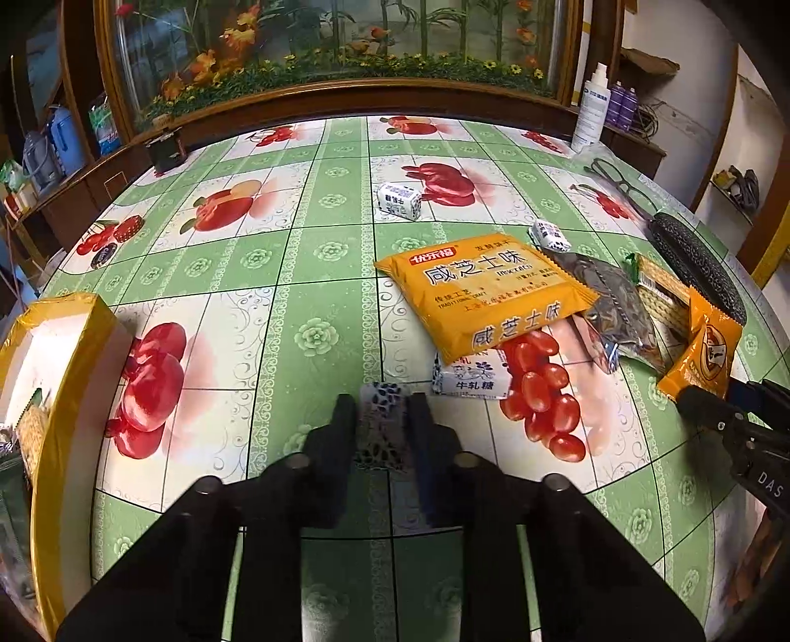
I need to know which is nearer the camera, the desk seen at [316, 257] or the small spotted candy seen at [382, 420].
The nearer one is the small spotted candy.
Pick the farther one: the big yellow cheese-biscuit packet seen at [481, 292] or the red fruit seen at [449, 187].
The red fruit is further away.
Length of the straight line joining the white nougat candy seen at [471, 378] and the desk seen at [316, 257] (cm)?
roughly 12.4 cm
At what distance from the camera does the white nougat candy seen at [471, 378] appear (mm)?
Somewhere near 119 mm.
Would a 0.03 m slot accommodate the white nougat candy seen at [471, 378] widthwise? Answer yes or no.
Yes
